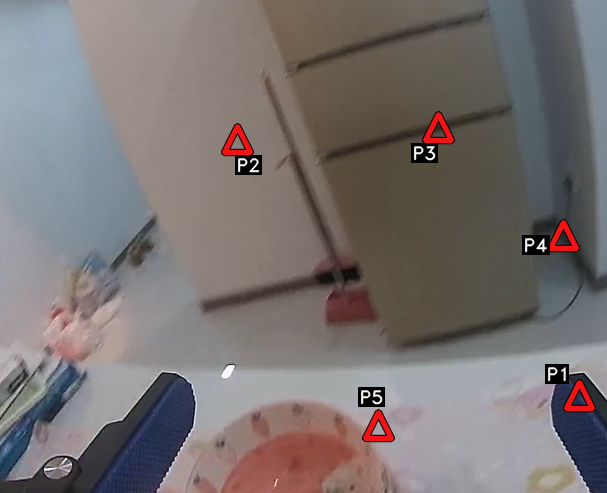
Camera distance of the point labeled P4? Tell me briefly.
1.48 m from the camera.

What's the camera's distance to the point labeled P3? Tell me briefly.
Depth: 0.99 m.

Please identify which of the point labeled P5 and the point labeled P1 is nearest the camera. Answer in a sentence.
The point labeled P1 is in front.

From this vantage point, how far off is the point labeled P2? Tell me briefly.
1.61 m from the camera.

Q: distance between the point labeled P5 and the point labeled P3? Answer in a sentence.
I'd say 0.84 m.

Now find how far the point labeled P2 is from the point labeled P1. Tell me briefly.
About 1.62 m.

